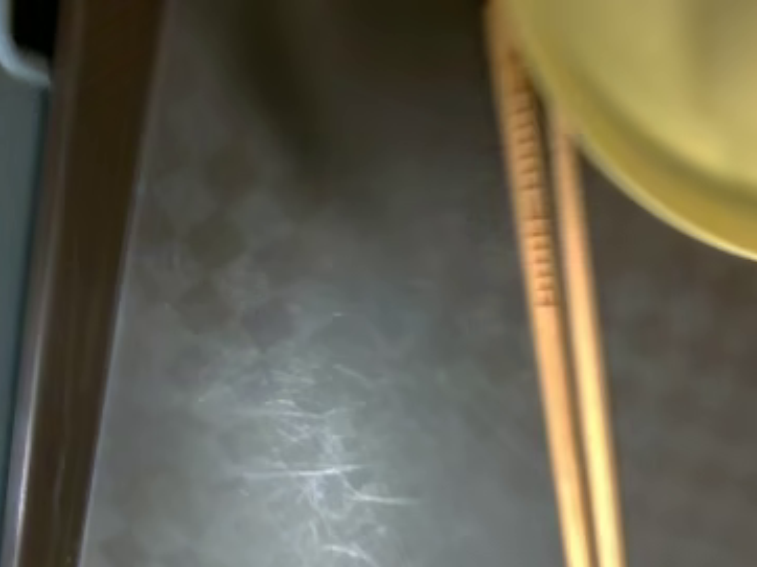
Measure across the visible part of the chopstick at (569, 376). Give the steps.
Real size ≈ 1.8 cm
Edges: (540, 381), (604, 371)
Size in pixels = √((604 − 540)² + (381 − 371)²) = 65 px
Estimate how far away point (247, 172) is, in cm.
16.7
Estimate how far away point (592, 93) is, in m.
0.159
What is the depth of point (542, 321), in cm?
18.5
